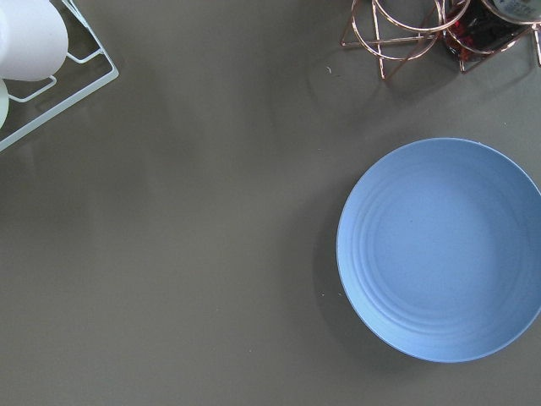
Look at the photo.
Locate a light blue plate with one point. Don't guess: give not visible if it isn't shown.
(444,249)

